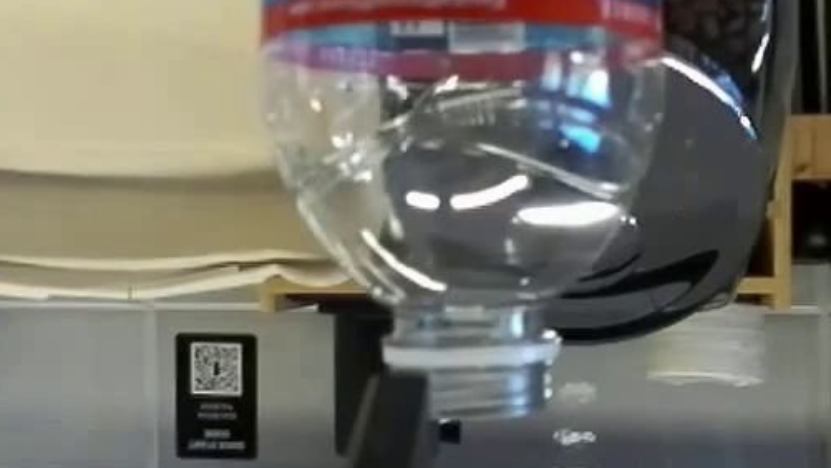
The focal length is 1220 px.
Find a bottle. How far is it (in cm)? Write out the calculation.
Location: (465, 80)
Edge pixels: (264, 55), (661, 47)
Size in the image = √((661 − 264)² + (55 − 47)²) = 397 px
Actual size ≈ 5.8 cm
Depth = focal length × actual size ÷ size in the image = 1220 × 5.8 ÷ 397 = 17.8 cm
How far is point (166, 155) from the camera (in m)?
0.467
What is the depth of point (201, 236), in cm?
45.2
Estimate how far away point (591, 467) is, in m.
0.703
